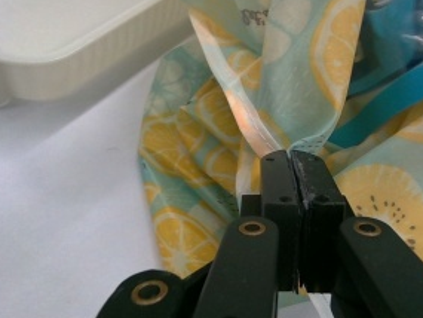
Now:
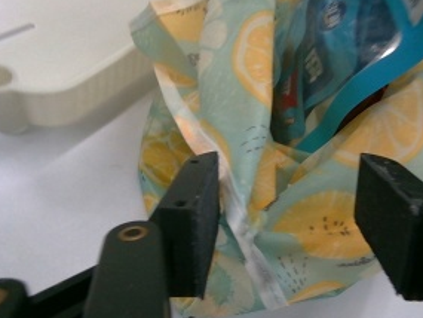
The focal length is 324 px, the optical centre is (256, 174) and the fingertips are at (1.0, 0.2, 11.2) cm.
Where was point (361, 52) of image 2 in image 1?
[420, 41]
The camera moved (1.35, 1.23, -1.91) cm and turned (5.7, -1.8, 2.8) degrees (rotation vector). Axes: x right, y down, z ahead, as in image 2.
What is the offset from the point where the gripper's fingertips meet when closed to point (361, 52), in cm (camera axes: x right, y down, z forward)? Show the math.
Same point in image 1: (420, 41)
Lens distortion: small
With the camera's turn undone = (420, 41) rotated by (-5.7, 1.8, -2.8) degrees = (421, 68)
Parallax in x = 421 - 361 = 60 px
Pixels from centre = 421 - 256 = 165 px
Depth = (focal length * move right - pixels from centre * move ahead) / parallax = (324 * 1.35 - 165 * (-1.91)) / 60 = (437.4 - (-315.15)) / 60 = 752.55 / 60 = 12.5 cm
Right of the camera = (x - centre x) * depth / focal length = (361 - 256) * 12.5 / 324 = 4.1 cm
Down from the camera = (y - centre y) * depth / focal length = (52 - 174) * 12.5 / 324 = -4.7 cm
Offset = (right, down, depth) - fingertips = (4.1, -4.7, 12.5) - (1.0, 0.2, 11.2) = (3.1, -4.9, 1.3) cm
Between the fingers? no
